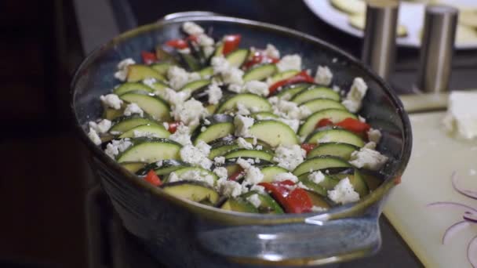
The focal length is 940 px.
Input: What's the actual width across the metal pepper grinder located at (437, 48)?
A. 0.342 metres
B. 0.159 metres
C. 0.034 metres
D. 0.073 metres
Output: C
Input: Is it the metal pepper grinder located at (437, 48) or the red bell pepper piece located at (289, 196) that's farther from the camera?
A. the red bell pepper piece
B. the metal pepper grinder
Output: B
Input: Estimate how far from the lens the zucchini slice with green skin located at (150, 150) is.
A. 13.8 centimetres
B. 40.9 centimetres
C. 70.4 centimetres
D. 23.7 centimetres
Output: C
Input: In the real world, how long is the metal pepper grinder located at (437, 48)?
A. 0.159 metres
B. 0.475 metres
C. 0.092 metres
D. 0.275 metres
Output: C
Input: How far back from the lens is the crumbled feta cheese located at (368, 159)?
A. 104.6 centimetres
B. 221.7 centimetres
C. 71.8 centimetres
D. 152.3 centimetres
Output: C
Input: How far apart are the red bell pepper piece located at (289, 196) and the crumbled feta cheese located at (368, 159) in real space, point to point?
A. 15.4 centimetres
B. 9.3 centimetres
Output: B
